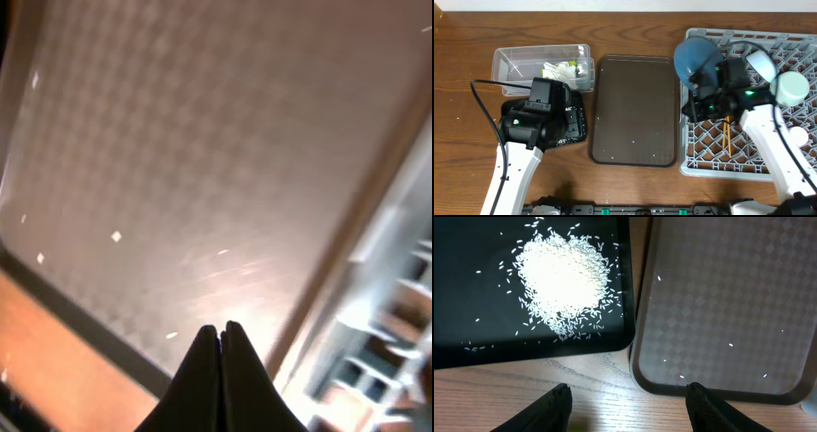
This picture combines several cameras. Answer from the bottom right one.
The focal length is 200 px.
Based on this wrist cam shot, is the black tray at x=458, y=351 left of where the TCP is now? yes
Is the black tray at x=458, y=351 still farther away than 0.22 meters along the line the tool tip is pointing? no
